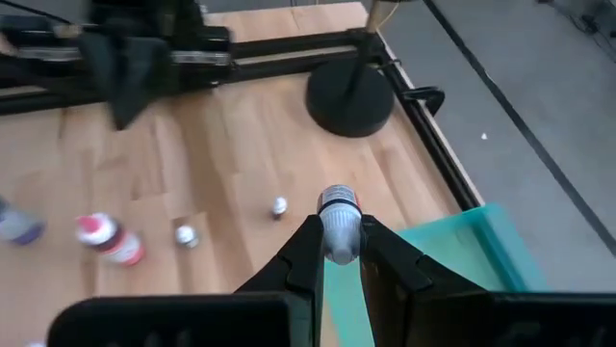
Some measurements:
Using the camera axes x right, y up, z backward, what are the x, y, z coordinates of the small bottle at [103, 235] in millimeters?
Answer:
(-204, -60, -302)
